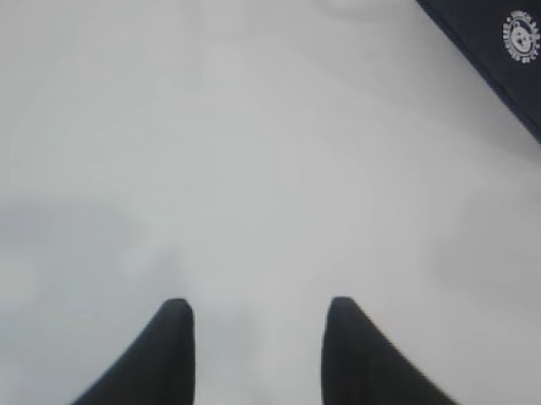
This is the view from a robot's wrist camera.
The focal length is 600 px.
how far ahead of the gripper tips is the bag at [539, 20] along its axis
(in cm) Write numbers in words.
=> twenty-nine centimetres
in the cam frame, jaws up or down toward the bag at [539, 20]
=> up
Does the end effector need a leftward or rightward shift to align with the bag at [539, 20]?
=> right
